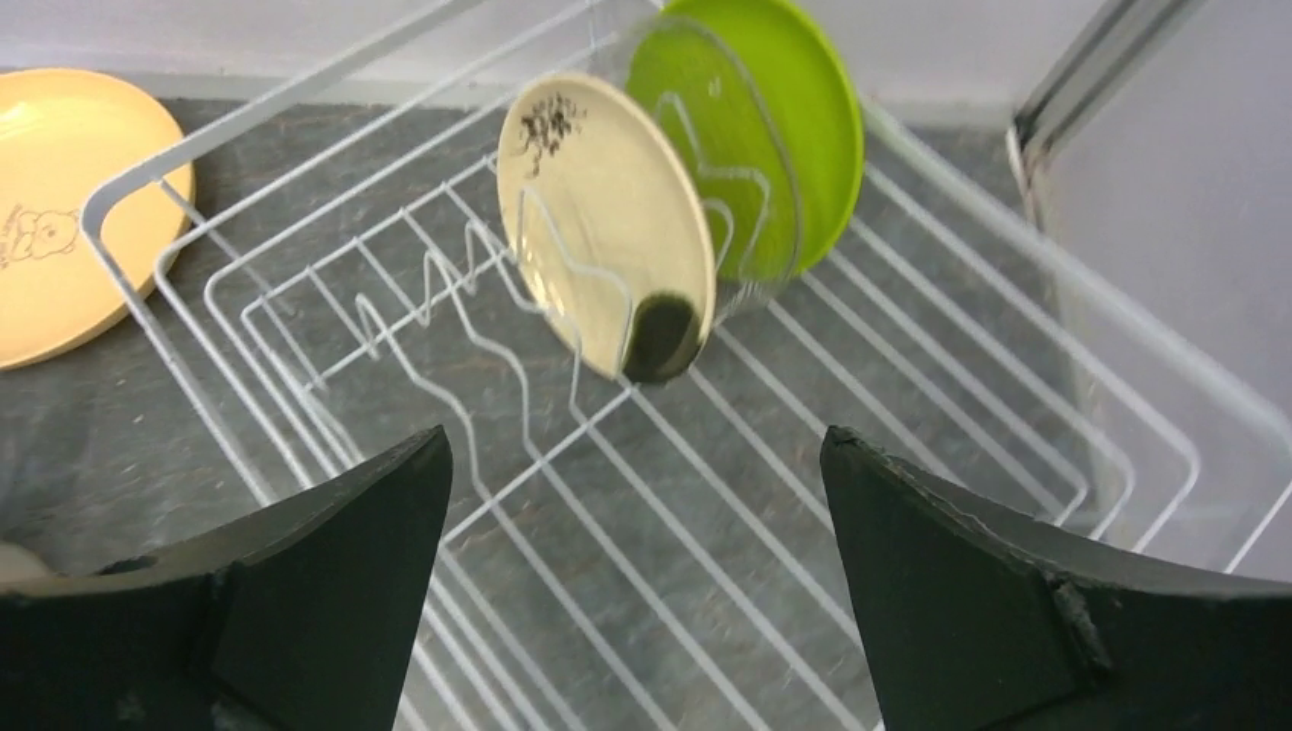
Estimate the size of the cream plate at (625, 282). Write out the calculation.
Actual size ~ 14.9 cm
Edges: (539, 80), (673, 376)
Size in the image = sqrt((673 - 539)**2 + (376 - 80)**2) = 325 px
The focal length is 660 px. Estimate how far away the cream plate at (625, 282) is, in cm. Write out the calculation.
Distance from the camera = focal length * actual size / size in the image = 660 * 14.9 / 325 = 30.3 cm
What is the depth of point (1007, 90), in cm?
44.7
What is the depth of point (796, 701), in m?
0.317
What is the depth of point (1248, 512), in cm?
30.5
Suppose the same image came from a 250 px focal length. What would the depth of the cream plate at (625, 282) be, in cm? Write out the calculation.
Distance from the camera = focal length * actual size / size in the image = 250 * 14.9 / 325 = 11.5 cm
